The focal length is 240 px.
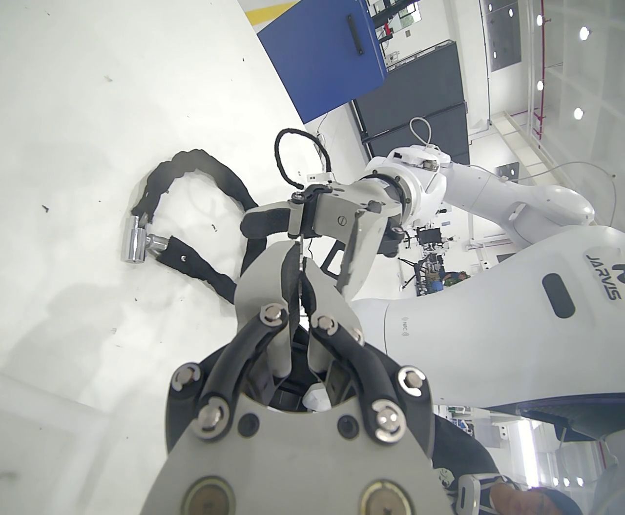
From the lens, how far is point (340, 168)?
2.888 metres

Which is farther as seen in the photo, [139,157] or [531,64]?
[531,64]

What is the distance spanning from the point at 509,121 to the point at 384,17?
585.2cm

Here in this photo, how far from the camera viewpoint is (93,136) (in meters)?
0.226

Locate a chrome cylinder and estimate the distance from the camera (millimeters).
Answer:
(134, 240), 234 millimeters

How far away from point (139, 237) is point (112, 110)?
0.493 ft

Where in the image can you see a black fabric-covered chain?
(194, 163)

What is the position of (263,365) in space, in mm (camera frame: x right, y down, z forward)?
(-13, 38, 84)

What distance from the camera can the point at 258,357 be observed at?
0.079 metres

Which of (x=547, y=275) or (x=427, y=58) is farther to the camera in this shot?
(x=427, y=58)

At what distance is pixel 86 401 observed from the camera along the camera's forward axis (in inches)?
7.38

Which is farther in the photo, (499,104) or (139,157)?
(499,104)

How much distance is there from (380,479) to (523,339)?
16.09 inches

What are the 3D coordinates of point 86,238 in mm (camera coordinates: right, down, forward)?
(-200, -22, 210)

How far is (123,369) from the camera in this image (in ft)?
0.713

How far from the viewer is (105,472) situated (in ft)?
0.607

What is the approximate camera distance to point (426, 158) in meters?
0.301

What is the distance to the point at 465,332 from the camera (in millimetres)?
377

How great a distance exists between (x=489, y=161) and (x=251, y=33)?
7.601 m
